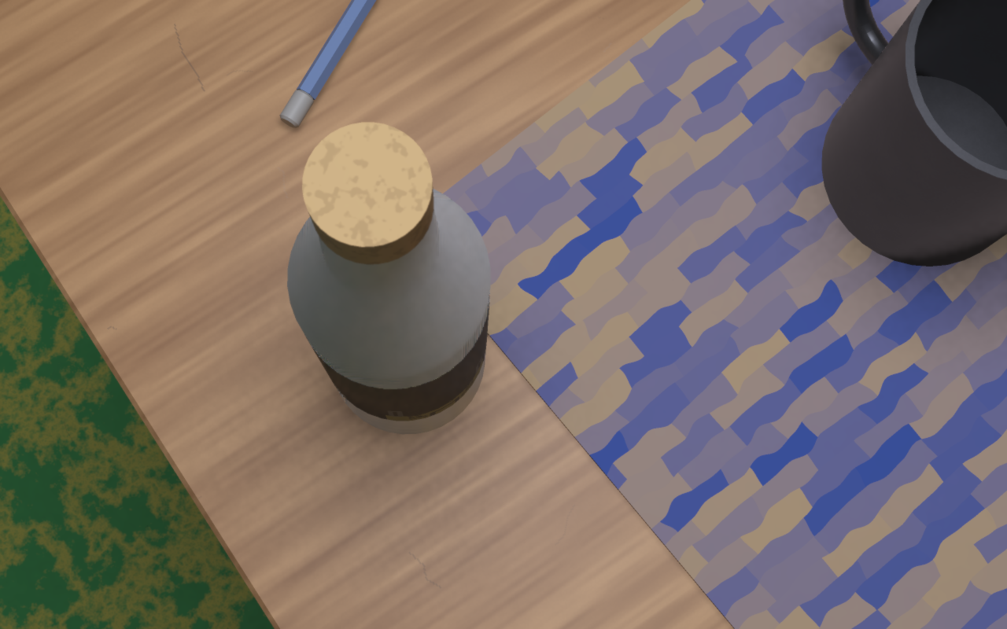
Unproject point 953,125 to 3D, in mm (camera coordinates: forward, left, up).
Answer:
(572, -181, 76)

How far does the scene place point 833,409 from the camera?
21.69 inches

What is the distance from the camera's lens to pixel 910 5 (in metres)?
0.586

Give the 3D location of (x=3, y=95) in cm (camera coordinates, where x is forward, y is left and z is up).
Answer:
(57.1, 20.1, 8.8)

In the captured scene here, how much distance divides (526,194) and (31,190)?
197 millimetres

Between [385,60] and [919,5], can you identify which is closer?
[919,5]

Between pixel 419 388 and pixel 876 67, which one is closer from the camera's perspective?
pixel 419 388

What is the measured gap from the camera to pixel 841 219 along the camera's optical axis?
22.26 inches

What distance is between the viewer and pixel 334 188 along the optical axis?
1.071ft

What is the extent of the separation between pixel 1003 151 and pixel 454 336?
27.9 cm

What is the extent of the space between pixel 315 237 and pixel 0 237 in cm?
124.3

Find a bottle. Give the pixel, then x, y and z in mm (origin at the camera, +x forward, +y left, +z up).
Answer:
(389, 281), at (360, 29, 8)

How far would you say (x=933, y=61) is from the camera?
0.561m

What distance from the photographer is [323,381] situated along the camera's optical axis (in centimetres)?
55.0

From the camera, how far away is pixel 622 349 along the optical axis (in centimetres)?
55.4

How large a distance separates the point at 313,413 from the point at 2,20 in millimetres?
207

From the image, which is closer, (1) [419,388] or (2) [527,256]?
(1) [419,388]

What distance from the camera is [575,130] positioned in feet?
1.875
